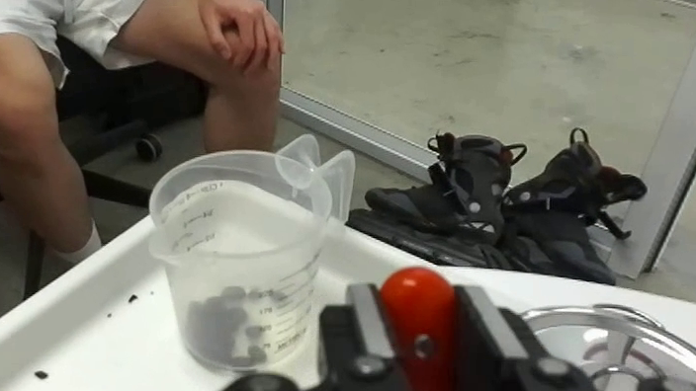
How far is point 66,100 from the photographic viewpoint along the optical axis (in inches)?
47.75

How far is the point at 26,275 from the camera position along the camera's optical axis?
1.264m

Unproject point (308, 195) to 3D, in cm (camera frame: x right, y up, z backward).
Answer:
(-1.9, 0.0, -35.2)

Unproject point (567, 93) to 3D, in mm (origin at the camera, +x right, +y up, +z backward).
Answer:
(639, 296, -2240)

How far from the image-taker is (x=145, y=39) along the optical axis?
111.3cm

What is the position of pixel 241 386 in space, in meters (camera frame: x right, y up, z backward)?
(-0.018, -0.032, -0.117)

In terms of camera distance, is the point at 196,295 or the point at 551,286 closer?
the point at 196,295

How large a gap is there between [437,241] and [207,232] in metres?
1.225

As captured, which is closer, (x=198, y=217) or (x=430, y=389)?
(x=430, y=389)

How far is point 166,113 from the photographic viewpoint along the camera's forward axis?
179.0 centimetres

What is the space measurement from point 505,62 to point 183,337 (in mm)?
2161

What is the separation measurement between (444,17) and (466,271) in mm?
2332

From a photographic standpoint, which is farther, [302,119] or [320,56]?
[320,56]

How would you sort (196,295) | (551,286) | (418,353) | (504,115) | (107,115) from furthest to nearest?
(504,115)
(107,115)
(551,286)
(196,295)
(418,353)

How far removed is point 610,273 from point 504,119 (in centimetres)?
67.9

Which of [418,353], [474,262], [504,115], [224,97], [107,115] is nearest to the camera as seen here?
[418,353]

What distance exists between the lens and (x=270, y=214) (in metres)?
0.356

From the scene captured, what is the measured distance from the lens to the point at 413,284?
0.162 meters

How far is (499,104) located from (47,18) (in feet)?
4.558

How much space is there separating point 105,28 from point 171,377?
0.893 meters

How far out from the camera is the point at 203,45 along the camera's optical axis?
1.078 meters

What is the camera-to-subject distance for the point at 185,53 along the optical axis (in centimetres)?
110.0

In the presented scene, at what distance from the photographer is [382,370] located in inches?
4.96
